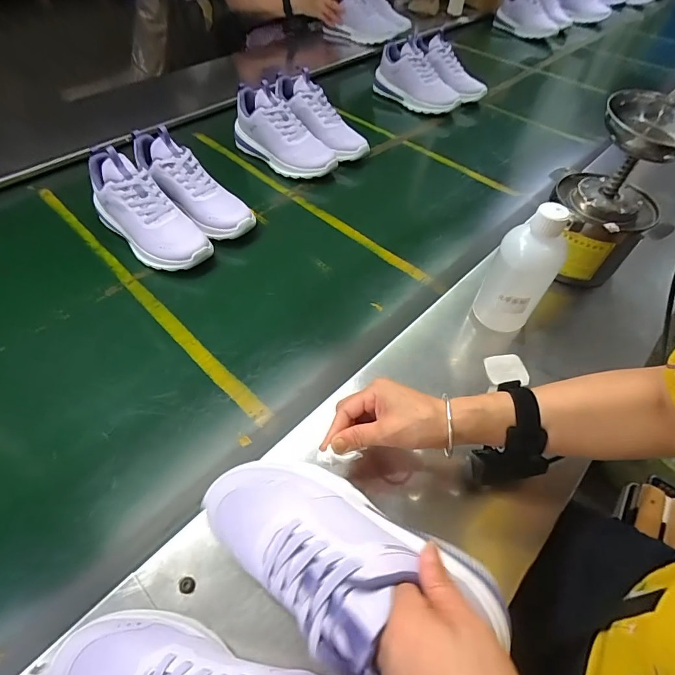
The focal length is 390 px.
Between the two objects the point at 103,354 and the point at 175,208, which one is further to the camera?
the point at 175,208

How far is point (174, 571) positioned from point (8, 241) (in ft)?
2.617

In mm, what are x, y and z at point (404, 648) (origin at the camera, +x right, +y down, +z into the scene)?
(37, 173, 218)

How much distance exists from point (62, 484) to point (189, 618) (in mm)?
222

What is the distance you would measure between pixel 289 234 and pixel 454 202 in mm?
380

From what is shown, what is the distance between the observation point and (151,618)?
1.046 feet

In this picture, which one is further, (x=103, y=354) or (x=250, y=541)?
(x=103, y=354)

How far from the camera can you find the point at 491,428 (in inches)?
14.17

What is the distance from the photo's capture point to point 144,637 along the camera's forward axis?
29.4 centimetres

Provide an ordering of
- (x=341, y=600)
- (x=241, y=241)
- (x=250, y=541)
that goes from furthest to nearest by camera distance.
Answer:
(x=241, y=241), (x=250, y=541), (x=341, y=600)

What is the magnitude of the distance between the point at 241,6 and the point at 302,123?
0.896 meters

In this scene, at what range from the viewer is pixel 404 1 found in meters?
2.037

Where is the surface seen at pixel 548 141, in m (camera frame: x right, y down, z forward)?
(0.641, -0.595, 1.195)

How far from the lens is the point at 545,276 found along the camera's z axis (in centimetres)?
47.4

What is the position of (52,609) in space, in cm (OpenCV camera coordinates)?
(-26.9, 25.7, 37.1)

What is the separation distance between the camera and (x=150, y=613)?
0.329 metres

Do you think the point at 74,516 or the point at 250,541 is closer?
the point at 250,541

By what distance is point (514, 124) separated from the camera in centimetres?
119.5

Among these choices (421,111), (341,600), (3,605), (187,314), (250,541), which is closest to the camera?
(341,600)

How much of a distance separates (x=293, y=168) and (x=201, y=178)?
214 mm

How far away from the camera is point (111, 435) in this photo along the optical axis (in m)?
0.472

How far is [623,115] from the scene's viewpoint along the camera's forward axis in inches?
20.42

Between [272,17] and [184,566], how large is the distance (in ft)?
5.546
